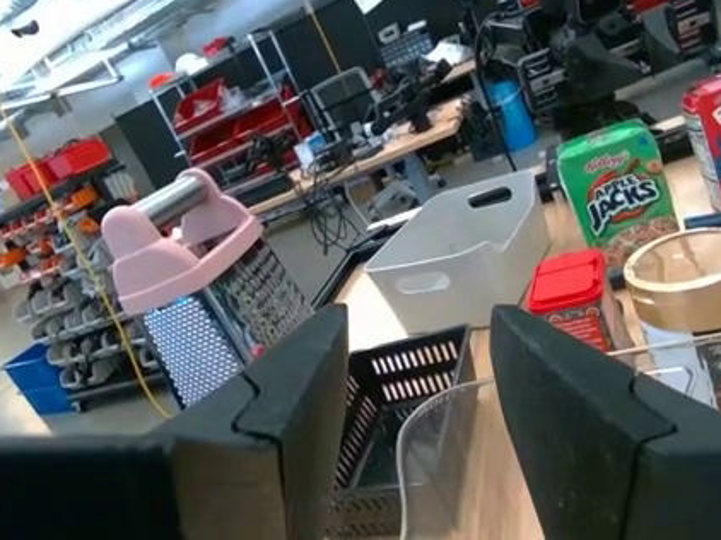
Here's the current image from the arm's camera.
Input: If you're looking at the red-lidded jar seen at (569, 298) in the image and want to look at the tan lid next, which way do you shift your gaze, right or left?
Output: right
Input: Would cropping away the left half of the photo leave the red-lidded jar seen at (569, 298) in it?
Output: yes
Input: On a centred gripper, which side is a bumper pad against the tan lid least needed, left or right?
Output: left
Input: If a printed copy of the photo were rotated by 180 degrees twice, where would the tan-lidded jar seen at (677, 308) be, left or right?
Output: right
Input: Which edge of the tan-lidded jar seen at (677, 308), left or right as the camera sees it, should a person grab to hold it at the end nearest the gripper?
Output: left
